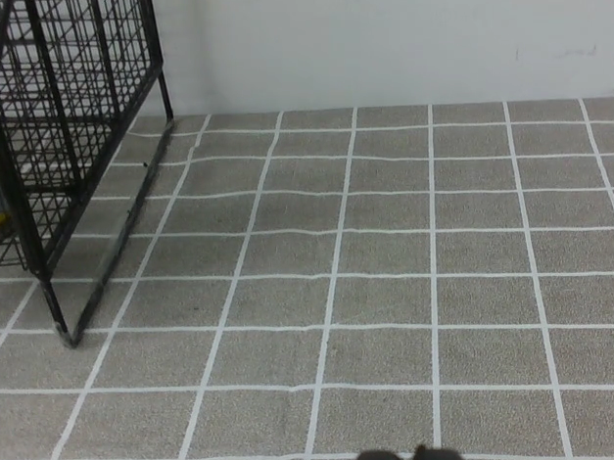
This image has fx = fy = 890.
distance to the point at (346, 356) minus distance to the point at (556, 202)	-92 mm
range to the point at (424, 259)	436 mm
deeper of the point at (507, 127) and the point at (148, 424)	The point at (507, 127)
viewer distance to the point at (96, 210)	498 mm
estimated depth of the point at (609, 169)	496 mm
